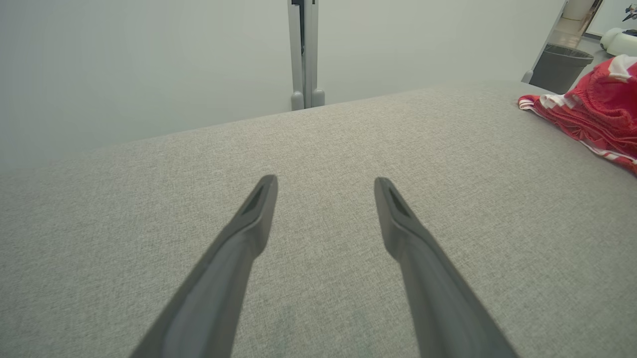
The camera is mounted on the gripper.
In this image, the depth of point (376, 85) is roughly 0.84 meters.
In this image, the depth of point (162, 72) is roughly 0.58 meters.
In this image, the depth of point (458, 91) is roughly 0.47 meters.
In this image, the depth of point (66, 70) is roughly 0.50 meters.
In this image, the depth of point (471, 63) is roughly 0.91 meters.
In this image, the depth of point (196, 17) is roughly 0.54 meters.
